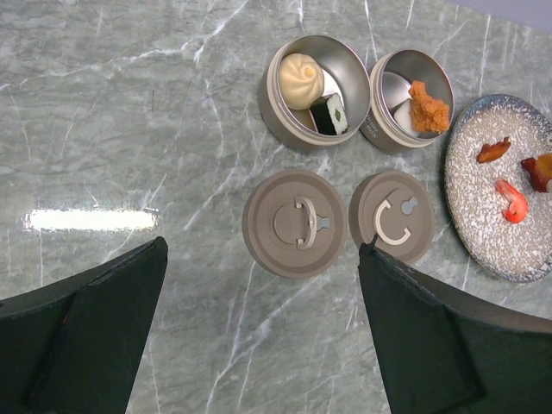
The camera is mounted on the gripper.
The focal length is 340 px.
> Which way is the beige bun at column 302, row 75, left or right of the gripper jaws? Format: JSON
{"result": "right"}
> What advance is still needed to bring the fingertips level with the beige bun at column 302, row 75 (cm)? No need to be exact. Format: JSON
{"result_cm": 24}
